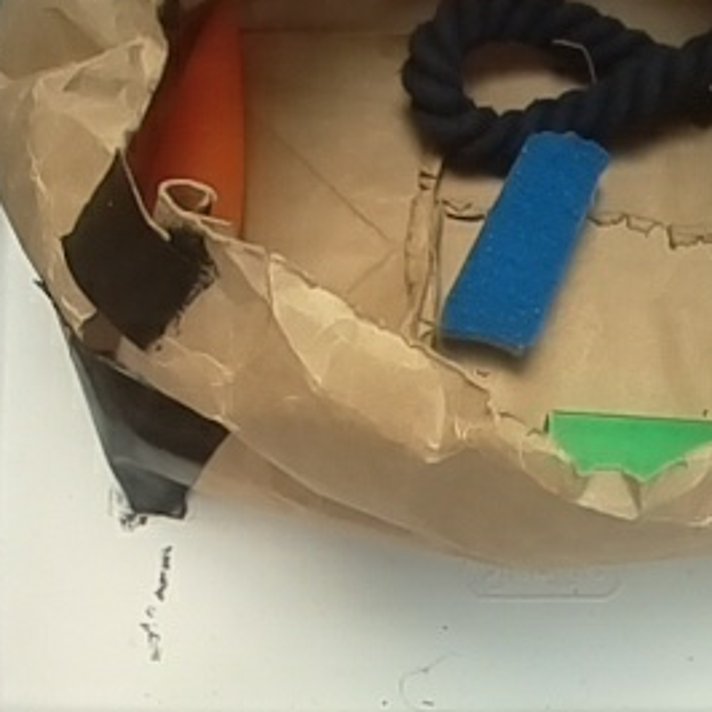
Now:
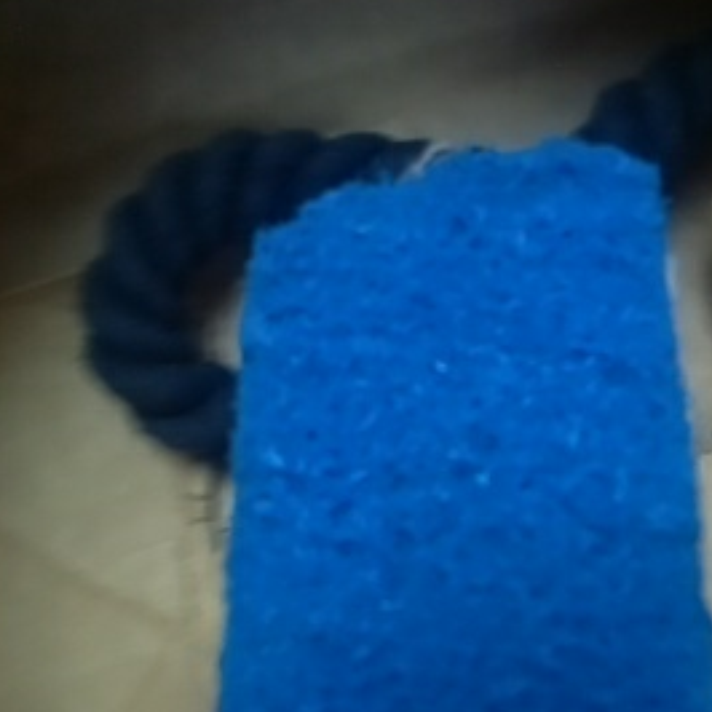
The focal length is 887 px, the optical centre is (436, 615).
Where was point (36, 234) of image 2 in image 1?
[381, 7]
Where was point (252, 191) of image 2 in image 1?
[519, 15]
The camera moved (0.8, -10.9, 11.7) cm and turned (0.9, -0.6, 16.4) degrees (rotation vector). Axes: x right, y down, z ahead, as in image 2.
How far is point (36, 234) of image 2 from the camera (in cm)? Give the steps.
Same point in image 1: (381, 7)
Lens distortion: too large to triangulate
Depth by eye ≈ 16.7 cm
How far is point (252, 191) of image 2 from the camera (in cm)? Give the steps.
Same point in image 1: (519, 15)
Lens distortion: too large to triangulate
Depth by eye ≈ 15.1 cm
